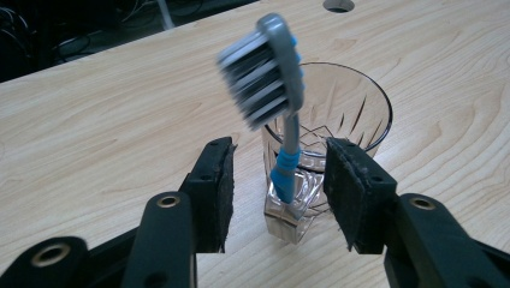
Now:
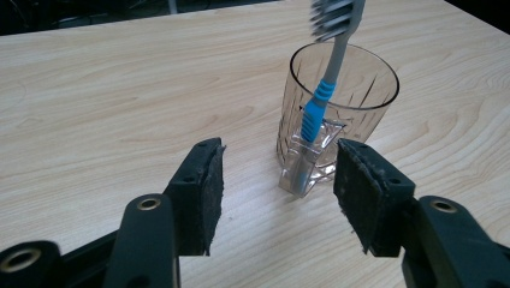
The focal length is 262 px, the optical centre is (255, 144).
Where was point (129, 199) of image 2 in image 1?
hidden
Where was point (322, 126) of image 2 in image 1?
[303, 177]
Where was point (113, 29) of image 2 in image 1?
[90, 63]
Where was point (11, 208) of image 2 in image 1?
out of view
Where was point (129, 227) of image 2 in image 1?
on the gripper
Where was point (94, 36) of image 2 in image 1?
[71, 74]
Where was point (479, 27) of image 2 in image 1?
out of view
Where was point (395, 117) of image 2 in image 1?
[400, 121]
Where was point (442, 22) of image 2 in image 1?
out of view
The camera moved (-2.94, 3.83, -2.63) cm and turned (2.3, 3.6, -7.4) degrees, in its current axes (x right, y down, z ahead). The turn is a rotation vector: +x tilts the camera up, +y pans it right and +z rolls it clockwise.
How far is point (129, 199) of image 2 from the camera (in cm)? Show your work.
Same point in image 1: hidden, so can't triangulate
Estimated depth ≈ 21.7 cm
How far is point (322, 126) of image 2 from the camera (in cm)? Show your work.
Same point in image 1: (303, 177)
Lens distortion: small
Without the rotation = (303, 177) rotated by (-2.3, -3.6, 7.4) degrees = (281, 192)
Shift in y = 192 − 126 = 66 px
Pixels from centre = 192 − 144 = 48 px
Depth = (focal length × move down − pixels from centre × move ahead) / shift = (262 × 3.83 − 48 × (-2.63)) / 66 = (1003.46 − (-126.24)) / 66 = 1129.7 / 66 = 17.1 cm
